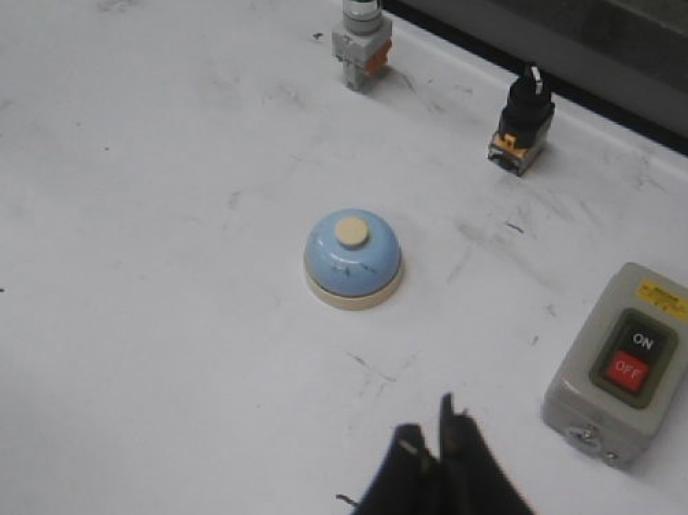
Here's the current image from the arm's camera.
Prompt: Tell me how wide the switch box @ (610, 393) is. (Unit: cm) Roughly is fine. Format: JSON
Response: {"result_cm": 6}

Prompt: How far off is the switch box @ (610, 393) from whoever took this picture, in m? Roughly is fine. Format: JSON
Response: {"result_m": 0.34}

